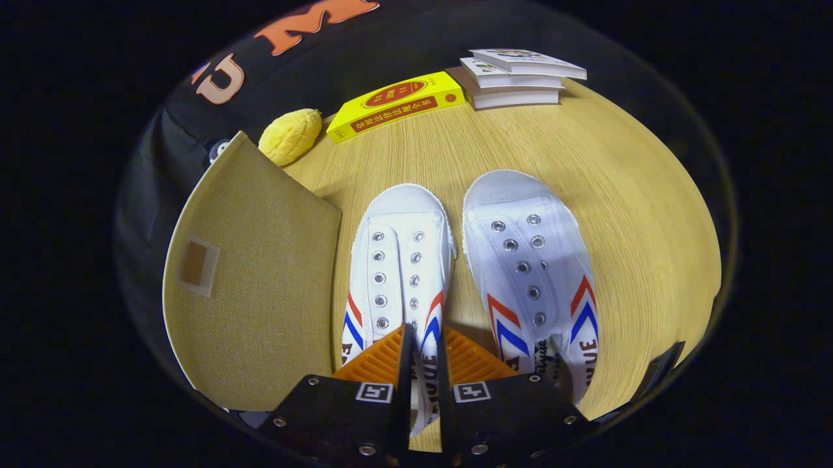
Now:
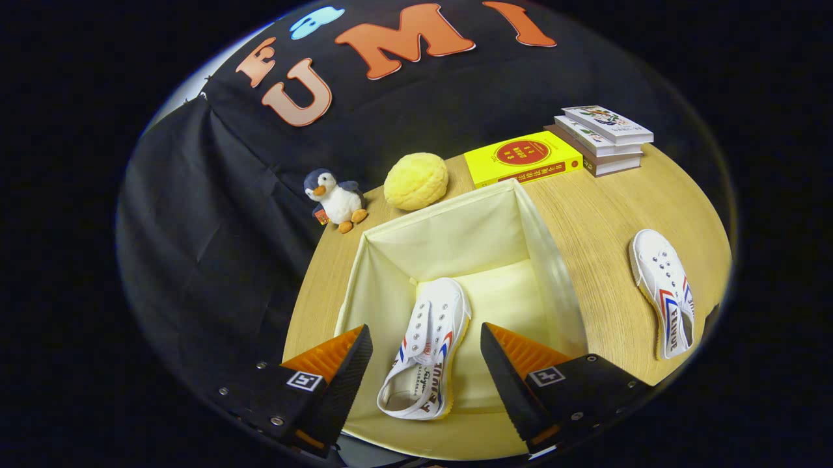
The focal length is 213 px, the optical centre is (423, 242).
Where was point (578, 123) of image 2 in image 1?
[479, 60]
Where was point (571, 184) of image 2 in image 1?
[435, 120]
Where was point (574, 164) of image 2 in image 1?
[449, 98]
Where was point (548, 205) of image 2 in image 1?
[391, 145]
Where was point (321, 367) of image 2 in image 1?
on the gripper
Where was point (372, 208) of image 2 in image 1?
hidden
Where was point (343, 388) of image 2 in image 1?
on the gripper
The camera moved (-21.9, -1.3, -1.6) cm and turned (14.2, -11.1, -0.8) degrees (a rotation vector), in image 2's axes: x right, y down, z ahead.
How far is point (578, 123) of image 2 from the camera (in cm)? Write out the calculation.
Same point in image 1: (479, 60)
Lens distortion: too large to triangulate
Depth ~ 36.4 cm
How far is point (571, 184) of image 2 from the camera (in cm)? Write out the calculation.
Same point in image 1: (435, 120)
Lens distortion: too large to triangulate
Depth ~ 34.4 cm
